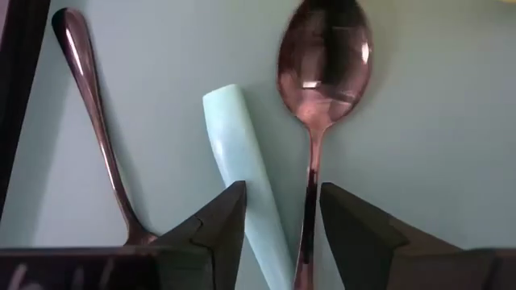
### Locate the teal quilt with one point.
not in the image

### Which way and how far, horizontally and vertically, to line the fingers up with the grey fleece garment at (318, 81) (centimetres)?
grey fleece garment not found

